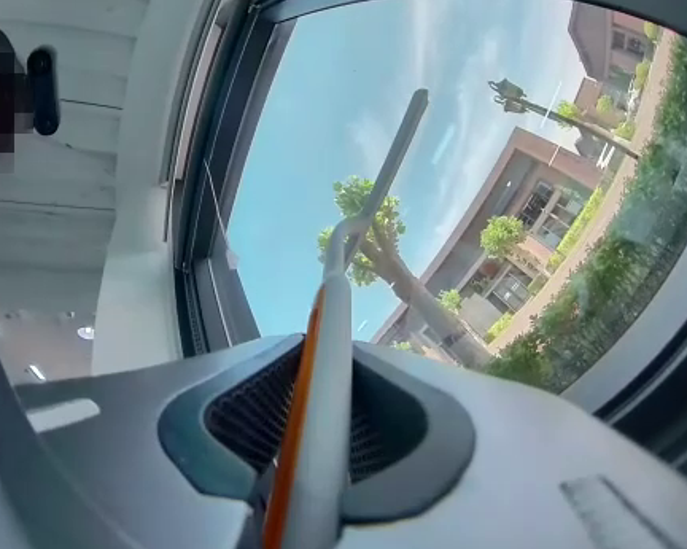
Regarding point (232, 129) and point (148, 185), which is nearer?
point (232, 129)

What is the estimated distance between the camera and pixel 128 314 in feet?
1.819

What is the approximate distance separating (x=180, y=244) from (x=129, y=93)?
39.33 inches

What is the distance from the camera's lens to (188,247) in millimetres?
657

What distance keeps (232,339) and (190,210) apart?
0.380 metres

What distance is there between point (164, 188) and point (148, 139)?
0.285 meters

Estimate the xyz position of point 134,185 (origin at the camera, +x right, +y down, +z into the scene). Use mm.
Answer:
(-1076, -406, 915)

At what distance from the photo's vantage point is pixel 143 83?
2.327 feet

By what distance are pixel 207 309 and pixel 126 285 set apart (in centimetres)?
29.8

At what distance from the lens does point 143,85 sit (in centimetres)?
71.4

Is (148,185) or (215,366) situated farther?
(148,185)

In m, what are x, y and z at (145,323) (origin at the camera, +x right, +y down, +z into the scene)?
(-0.555, 0.167, 0.571)

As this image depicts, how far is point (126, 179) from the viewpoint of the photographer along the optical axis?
3.316ft

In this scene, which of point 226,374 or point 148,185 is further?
point 148,185

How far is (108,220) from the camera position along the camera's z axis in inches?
47.95

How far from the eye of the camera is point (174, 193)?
1016 mm

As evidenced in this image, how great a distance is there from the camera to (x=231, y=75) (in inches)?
15.03
